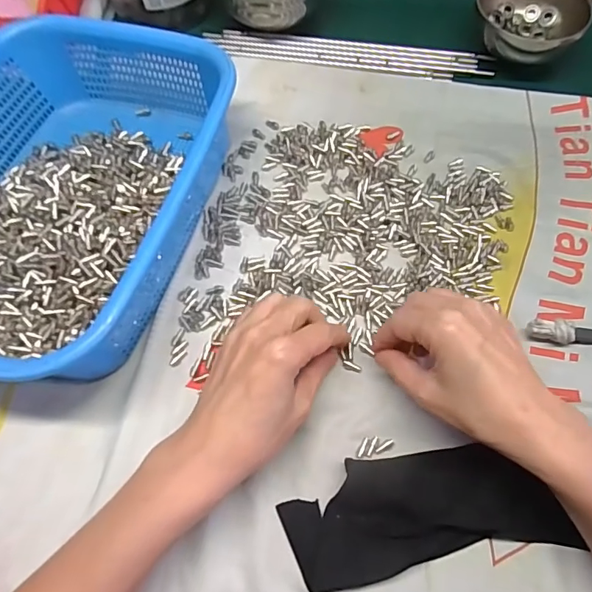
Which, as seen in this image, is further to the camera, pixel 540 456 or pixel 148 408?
pixel 148 408

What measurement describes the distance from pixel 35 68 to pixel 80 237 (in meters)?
0.17

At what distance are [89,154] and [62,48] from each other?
9.1 centimetres

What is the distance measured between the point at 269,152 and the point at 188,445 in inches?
10.51

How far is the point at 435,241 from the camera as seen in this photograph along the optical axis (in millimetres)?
358

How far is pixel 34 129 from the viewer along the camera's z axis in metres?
0.45

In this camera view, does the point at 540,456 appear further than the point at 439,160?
No

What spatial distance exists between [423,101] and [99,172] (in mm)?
288

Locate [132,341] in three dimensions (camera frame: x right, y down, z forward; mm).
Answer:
(-108, 32, 345)

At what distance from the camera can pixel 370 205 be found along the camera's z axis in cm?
38.1

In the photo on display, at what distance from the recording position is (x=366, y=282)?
35.2 centimetres

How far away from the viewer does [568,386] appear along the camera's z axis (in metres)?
0.30

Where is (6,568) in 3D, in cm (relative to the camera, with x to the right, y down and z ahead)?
(-16.0, 15.7, 29.4)

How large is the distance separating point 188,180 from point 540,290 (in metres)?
0.26

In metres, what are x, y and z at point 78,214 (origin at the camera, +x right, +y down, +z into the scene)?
(-0.159, -0.061, 0.388)

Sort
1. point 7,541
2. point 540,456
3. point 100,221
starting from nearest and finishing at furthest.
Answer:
1. point 540,456
2. point 7,541
3. point 100,221

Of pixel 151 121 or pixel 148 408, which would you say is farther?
pixel 151 121

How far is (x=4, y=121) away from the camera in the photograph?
42.7cm

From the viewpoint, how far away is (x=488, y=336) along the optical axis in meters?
0.24

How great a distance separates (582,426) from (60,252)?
363 mm

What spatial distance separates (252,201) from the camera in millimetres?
400

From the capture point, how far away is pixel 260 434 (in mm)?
257

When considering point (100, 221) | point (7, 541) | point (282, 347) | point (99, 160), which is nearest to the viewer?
point (282, 347)
